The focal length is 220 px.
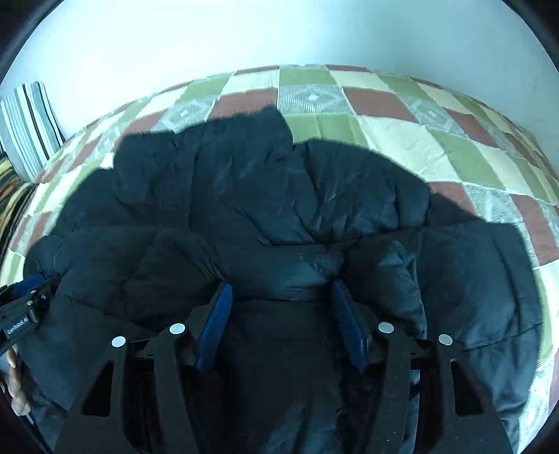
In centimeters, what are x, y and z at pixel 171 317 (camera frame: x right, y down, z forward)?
(-5.9, 4.5, 9.7)

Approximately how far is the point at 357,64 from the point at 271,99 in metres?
0.301

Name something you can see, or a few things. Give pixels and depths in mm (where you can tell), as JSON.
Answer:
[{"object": "bedspread", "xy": [412, 139], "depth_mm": 197}, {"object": "jacket", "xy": [265, 195], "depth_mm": 140}, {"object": "pale wall", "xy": [279, 31]}, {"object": "striped pillow", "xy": [29, 122]}]

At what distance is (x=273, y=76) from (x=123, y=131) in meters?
0.307

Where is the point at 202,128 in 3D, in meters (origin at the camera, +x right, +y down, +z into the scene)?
(-0.080, -0.107, 0.188)

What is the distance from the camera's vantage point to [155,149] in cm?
18.1

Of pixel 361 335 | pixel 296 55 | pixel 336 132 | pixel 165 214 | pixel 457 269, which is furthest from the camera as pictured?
pixel 296 55

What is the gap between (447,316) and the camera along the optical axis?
3.87 inches

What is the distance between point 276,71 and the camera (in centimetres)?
34.5

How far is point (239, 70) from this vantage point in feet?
1.255

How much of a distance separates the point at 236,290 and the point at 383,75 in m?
0.496

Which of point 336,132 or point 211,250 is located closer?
point 211,250

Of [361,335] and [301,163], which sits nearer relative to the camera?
[361,335]

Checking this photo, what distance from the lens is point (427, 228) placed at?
128 millimetres

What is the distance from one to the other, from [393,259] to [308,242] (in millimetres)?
52

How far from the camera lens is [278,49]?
1.173 feet

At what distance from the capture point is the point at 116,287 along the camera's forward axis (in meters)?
0.104

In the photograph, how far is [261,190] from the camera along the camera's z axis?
0.142 metres
